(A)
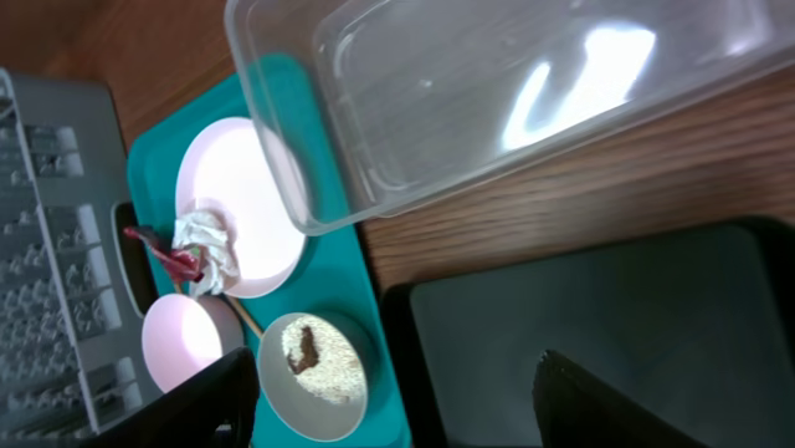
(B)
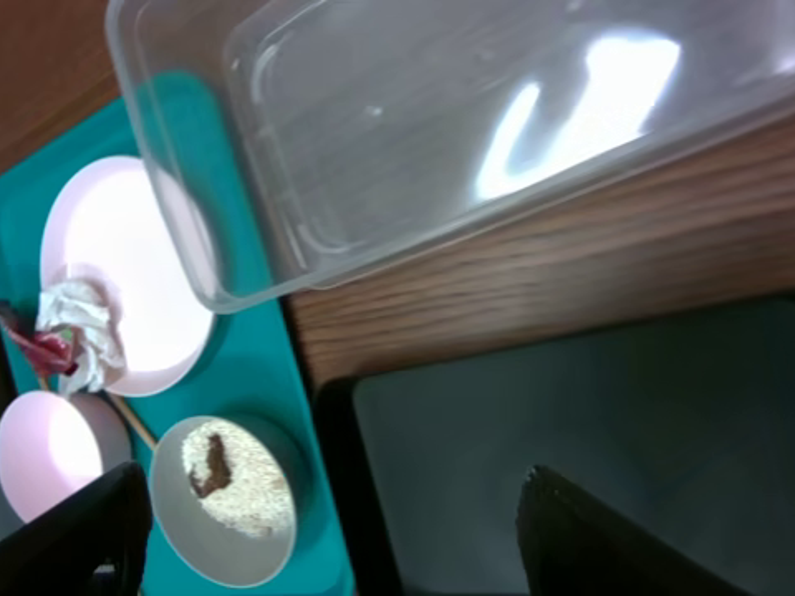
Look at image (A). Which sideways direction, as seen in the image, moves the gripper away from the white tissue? right
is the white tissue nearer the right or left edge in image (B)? left
